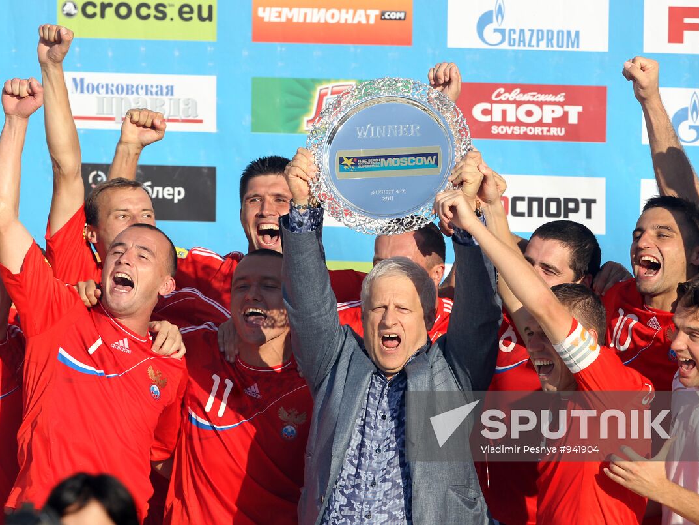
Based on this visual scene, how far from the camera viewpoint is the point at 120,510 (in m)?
2.08

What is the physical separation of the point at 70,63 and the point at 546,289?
3.74 meters

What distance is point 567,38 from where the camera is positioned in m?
5.76

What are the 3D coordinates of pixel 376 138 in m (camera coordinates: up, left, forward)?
(0.44, -0.10, 3.35)

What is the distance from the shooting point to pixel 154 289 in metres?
3.79

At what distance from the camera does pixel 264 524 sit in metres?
3.62

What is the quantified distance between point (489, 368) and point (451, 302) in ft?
3.75

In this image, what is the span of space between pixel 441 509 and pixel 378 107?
142 cm

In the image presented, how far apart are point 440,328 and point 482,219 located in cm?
101

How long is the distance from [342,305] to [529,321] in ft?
3.66

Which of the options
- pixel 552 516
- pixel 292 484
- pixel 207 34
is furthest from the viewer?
pixel 207 34

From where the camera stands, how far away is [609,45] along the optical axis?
575cm

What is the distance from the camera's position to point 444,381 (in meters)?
3.19

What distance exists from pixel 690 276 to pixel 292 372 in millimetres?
1869

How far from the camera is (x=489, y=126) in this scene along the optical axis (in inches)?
228

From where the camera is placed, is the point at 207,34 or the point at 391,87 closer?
the point at 391,87

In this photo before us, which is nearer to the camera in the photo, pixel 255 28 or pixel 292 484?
pixel 292 484

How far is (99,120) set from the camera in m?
5.71

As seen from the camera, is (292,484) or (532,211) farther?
(532,211)

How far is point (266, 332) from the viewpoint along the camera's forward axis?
3.76 metres

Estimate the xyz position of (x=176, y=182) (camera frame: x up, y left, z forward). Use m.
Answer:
(0.49, 1.06, 5.76)

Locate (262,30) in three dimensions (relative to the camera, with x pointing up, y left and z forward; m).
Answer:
(1.42, 0.53, 5.75)

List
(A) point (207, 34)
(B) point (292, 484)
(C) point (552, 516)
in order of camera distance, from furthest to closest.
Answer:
(A) point (207, 34) > (B) point (292, 484) > (C) point (552, 516)
